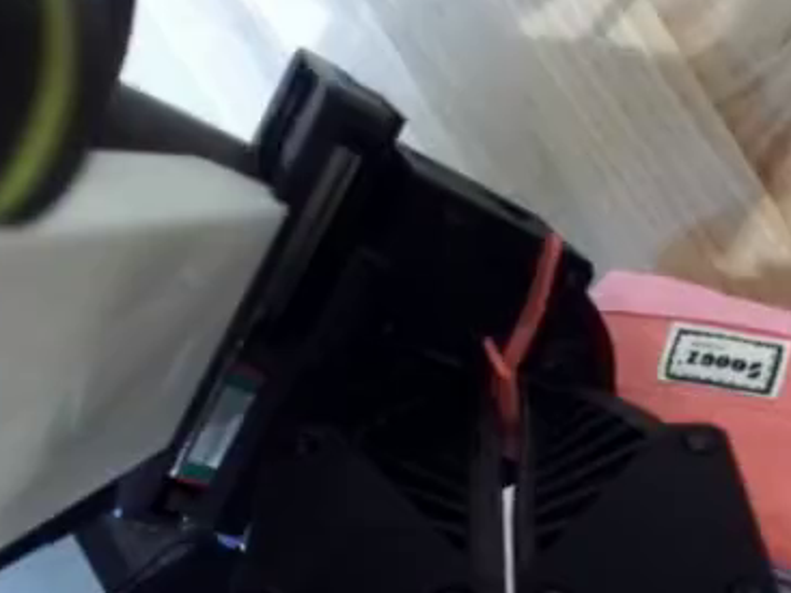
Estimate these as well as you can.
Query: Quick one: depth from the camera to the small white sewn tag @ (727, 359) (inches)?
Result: 9 in.
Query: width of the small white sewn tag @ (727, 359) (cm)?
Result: 2 cm.
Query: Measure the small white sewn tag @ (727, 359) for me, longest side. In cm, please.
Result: 3 cm.
